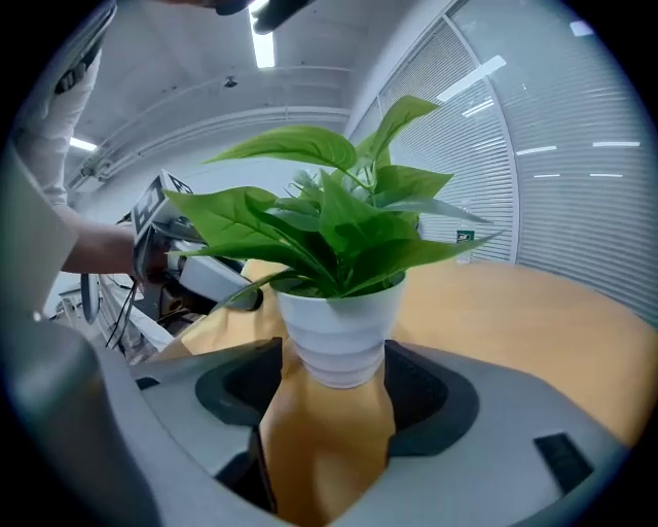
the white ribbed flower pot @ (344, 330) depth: 9 cm
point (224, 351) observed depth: 6 cm
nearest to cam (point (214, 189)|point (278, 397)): Point (278, 397)
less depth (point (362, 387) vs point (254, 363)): Point (254, 363)
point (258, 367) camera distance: 6 cm
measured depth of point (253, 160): 222 cm
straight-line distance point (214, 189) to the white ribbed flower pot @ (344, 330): 322 cm
